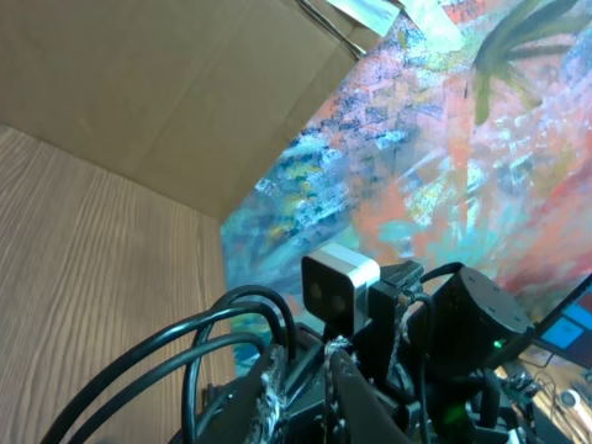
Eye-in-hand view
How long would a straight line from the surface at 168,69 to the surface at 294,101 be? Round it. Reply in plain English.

~22 cm

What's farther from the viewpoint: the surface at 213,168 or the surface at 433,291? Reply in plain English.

Farther: the surface at 213,168

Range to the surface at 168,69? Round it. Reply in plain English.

That's 66 cm.

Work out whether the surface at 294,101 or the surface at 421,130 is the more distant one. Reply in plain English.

The surface at 421,130 sits farther back.

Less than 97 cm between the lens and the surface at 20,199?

yes

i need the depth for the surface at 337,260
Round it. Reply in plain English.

23 cm.

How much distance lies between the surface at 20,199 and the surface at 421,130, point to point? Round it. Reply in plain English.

The distance is about 74 cm.

